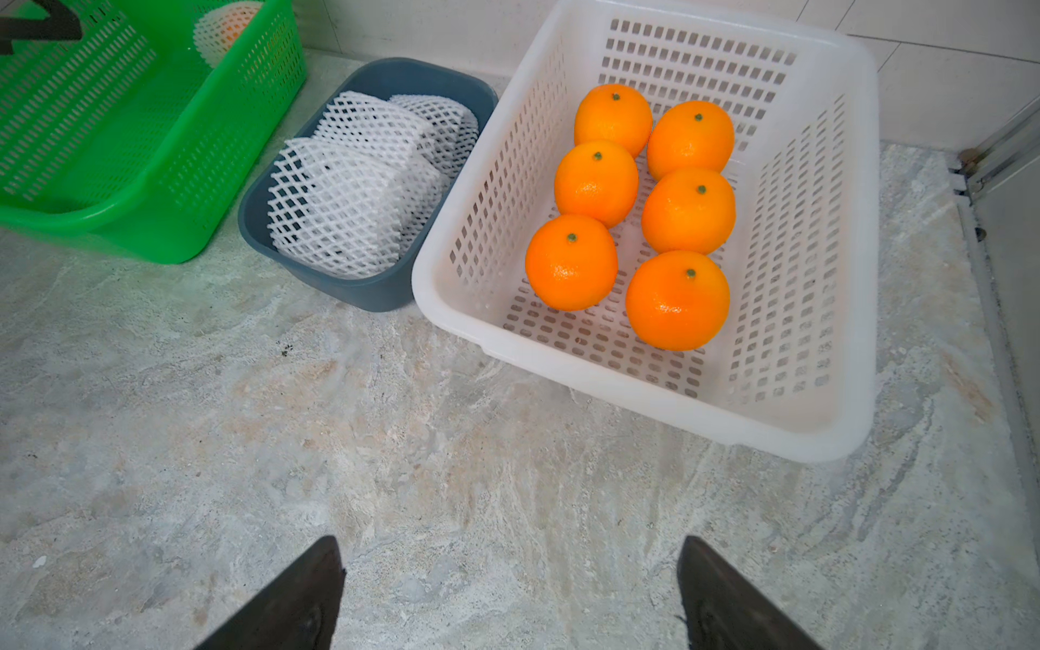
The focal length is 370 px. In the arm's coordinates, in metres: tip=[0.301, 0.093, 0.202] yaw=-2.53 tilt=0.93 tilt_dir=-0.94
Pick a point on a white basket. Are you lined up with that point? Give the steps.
White basket: pixel (774, 389)
Spot straight below the gripper: (513, 546)
Offset right in the picture: about 0.176 m
Offset up in the picture: about 0.089 m
Picture right, in the arm's axes = (cos(yaw), sin(yaw)) = (cos(-2.53), sin(-2.53)) = (-0.819, -0.574)
Picture up, in the arm's axes = (-sin(yaw), cos(yaw)) = (0.574, -0.819)
Move = offset right * picture right + offset up * picture up = 0.176 * (-0.819, -0.574) + 0.089 * (0.574, -0.819) = (-0.093, -0.174) m
New position = tip + move = (0.301, 0.093) + (-0.093, -0.174) = (0.208, -0.081) m
Length of the move = sqrt((-0.093)^2 + (-0.174)^2) = 0.197 m
Lined up (within 0.02 m)? 0.197 >= 0.02, so no
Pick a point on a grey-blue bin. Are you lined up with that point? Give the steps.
Grey-blue bin: pixel (388, 77)
Spot straight below the gripper: (513, 546)
Offset right in the picture: about -0.129 m
Offset up in the picture: about 0.407 m
Picture right, in the arm's axes = (cos(yaw), sin(yaw)) = (cos(-2.53), sin(-2.53)) = (-0.819, -0.574)
Picture up, in the arm's axes = (-sin(yaw), cos(yaw)) = (0.574, -0.819)
Move = offset right * picture right + offset up * picture up = -0.129 * (-0.819, -0.574) + 0.407 * (0.574, -0.819) = (0.339, -0.259) m
New position = tip + move = (0.301, 0.093) + (0.339, -0.259) = (0.640, -0.166) m
Length of the move = sqrt(0.339^2 + (-0.259)^2) = 0.427 m
Lined up (within 0.02 m)? 0.427 >= 0.02, so no
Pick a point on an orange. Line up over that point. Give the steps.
Orange: pixel (677, 301)
Spot straight below the gripper: (513, 546)
Offset right in the picture: about 0.122 m
Offset up in the picture: about 0.151 m
Picture right, in the arm's axes = (cos(yaw), sin(yaw)) = (cos(-2.53), sin(-2.53)) = (-0.819, -0.574)
Picture up, in the arm's axes = (-sin(yaw), cos(yaw)) = (0.574, -0.819)
Move = offset right * picture right + offset up * picture up = 0.122 * (-0.819, -0.574) + 0.151 * (0.574, -0.819) = (-0.013, -0.194) m
New position = tip + move = (0.301, 0.093) + (-0.013, -0.194) = (0.288, -0.101) m
Length of the move = sqrt((-0.013)^2 + (-0.194)^2) = 0.194 m
Lined up before moving (within 0.02 m)? 0.194 >= 0.02, so no
